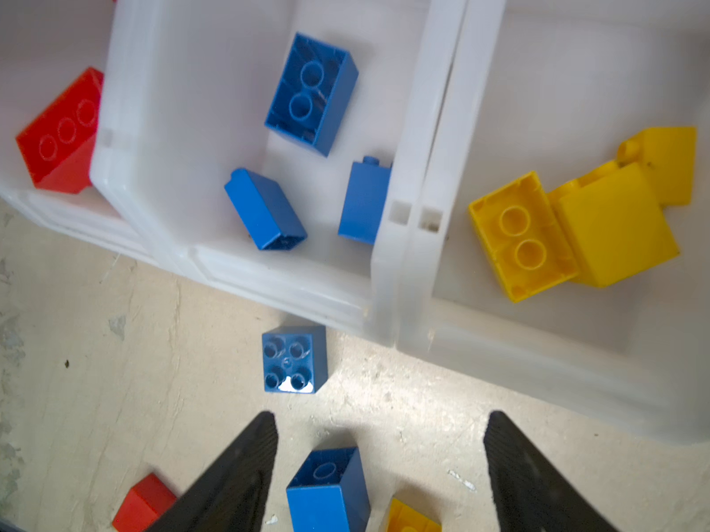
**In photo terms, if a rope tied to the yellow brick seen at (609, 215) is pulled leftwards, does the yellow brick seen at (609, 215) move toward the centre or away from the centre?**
toward the centre

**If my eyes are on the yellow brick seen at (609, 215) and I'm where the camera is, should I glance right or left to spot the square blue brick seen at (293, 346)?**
left

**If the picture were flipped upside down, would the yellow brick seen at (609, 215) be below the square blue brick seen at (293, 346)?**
yes

